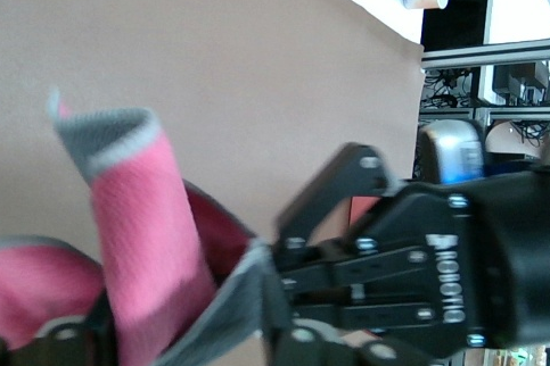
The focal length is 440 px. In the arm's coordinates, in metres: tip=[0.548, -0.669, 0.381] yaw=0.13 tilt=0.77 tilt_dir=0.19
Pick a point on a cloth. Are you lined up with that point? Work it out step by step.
Cloth: at (181, 269)
Spot straight below the gripper: (196, 313)
Gap right in the picture ≈ -0.017 m
Gap up in the picture ≈ 0.024 m
Picture right, in the arm's axes = (cos(yaw), sin(yaw)) = (cos(0.13), sin(0.13)) = (0.992, 0.130)
Picture up, in the arm's axes = (-sin(yaw), cos(yaw)) = (-0.130, 0.992)
Move = gap right × picture right + gap up × picture up = -0.017 × (0.992, 0.130) + 0.024 × (-0.130, 0.992) = (-0.020, 0.022) m
New position = tip + move = (0.548, -0.669) + (-0.020, 0.022) = (0.528, -0.647) m
Length of the move = √((-0.020)² + 0.022²) = 0.030 m
Lined up (within 0.02 m)? 0.030 ≥ 0.02, so no
